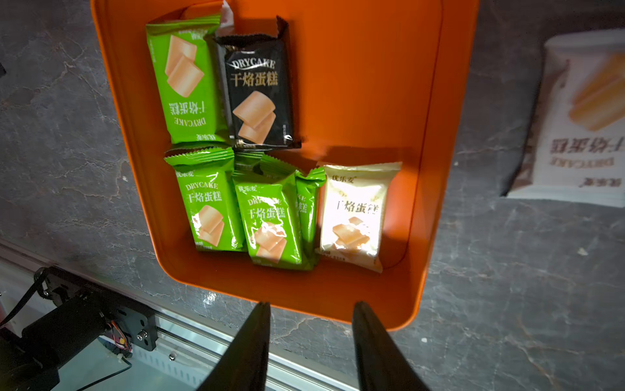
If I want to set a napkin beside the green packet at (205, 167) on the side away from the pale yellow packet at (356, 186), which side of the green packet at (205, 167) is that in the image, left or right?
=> left
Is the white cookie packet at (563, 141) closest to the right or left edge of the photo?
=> right
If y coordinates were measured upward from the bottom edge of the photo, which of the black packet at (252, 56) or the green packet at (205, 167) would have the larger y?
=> the black packet
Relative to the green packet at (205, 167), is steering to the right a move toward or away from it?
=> away from
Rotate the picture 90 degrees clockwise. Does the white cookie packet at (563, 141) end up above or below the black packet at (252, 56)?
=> below
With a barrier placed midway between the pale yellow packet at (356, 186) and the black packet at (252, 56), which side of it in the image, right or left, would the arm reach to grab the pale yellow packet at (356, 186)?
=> right
